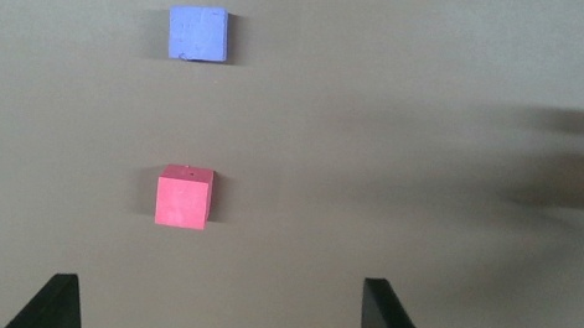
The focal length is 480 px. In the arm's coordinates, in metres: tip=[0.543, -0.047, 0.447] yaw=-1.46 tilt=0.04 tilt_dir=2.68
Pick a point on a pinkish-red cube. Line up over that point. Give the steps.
Pinkish-red cube: pixel (182, 186)
Going straight down, the gripper lands at: (250, 131)
Error right in the picture ≈ -0.080 m
Error up in the picture ≈ -0.057 m
Picture right, in the arm's axes = (cos(yaw), sin(yaw)) = (cos(-1.46), sin(-1.46)) = (0.111, -0.994)
Picture up, in the arm's axes = (-sin(yaw), cos(yaw)) = (0.994, 0.111)
Move = error right × picture right + error up × picture up = -0.080 × (0.111, -0.994) + (-0.057) × (0.994, 0.111) = (-0.066, 0.073) m
Goal = tip + move = (0.543, -0.047) + (-0.066, 0.073) = (0.477, 0.026) m
Distance to move = √((-0.066)² + 0.073²) = 0.098 m
Lined up before moving (within 0.02 m)? 0.098 ≥ 0.02, so no
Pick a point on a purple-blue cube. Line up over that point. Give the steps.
Purple-blue cube: pixel (200, 29)
Going straight down, the gripper lands at: (250, 131)
Error right in the picture ≈ -0.053 m
Error up in the picture ≈ 0.125 m
Picture right, in the arm's axes = (cos(yaw), sin(yaw)) = (cos(-1.46), sin(-1.46)) = (0.111, -0.994)
Picture up, in the arm's axes = (-sin(yaw), cos(yaw)) = (0.994, 0.111)
Move = error right × picture right + error up × picture up = -0.053 × (0.111, -0.994) + 0.125 × (0.994, 0.111) = (0.118, 0.067) m
Goal = tip + move = (0.543, -0.047) + (0.118, 0.067) = (0.661, 0.020) m
Distance to move = √(0.118² + 0.067²) = 0.136 m
Lined up before moving (within 0.02 m)? 0.136 ≥ 0.02, so no
